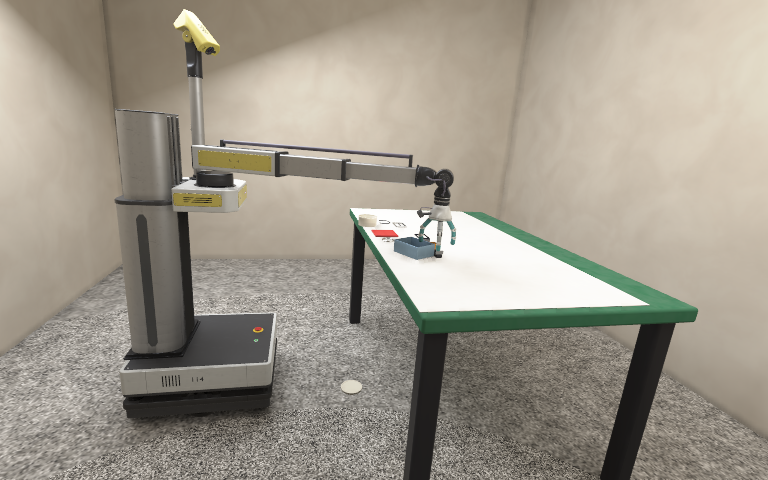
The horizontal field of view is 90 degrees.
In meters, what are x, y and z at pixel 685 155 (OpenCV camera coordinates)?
(1.650, -0.463, 2.107)

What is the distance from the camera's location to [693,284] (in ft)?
6.747

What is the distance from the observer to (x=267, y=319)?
196.6cm

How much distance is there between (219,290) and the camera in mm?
2871

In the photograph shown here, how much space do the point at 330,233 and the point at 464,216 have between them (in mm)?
1670

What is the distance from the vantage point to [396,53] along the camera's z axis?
339.2 cm

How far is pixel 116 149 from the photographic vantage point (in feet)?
10.225

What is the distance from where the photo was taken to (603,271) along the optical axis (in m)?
1.489

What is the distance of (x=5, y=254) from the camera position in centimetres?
194.1

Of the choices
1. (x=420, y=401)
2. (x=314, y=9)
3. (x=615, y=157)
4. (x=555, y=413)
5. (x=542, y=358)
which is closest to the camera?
(x=420, y=401)

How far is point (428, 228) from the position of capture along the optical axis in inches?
78.04

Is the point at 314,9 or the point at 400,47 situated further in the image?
the point at 400,47

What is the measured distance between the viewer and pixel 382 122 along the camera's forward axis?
3525 mm

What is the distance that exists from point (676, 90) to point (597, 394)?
1731 millimetres

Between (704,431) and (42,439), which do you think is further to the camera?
(704,431)

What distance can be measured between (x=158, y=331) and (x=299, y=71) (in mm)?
2489

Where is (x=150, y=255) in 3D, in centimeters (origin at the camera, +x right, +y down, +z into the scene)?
(-89.5, 5.9, 147.6)

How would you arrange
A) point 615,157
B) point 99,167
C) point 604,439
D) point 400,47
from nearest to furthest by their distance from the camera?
point 604,439, point 615,157, point 99,167, point 400,47

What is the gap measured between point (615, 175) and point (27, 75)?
3.537 meters

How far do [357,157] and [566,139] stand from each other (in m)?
1.766

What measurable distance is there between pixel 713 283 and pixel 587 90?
5.218ft

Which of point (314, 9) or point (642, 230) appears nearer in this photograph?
point (642, 230)

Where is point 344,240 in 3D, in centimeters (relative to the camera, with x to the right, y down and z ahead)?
(-38.5, 0.5, 375.0)
